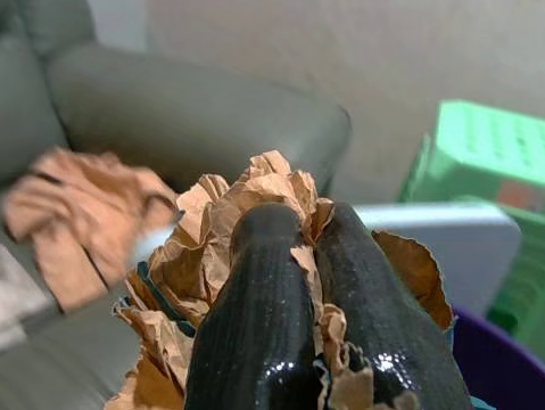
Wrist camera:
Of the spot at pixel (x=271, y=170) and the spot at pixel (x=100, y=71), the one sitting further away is the spot at pixel (x=100, y=71).
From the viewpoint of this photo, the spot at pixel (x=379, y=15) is 36.7 inches away.
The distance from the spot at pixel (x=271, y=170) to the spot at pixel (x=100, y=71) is 31.7 inches.
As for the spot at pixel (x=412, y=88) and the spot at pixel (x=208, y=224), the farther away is the spot at pixel (x=412, y=88).
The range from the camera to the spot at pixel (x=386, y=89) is 38.9 inches.
